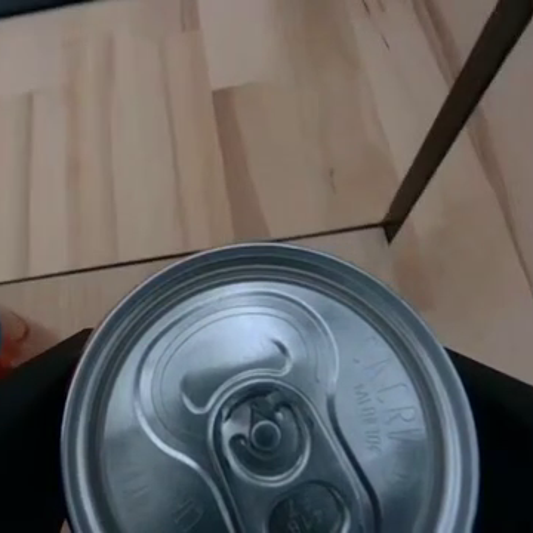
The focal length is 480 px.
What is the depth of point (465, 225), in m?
0.241
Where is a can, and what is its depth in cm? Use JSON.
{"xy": [267, 407], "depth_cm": 6.9}
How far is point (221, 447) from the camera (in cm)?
6.7
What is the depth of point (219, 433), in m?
0.068
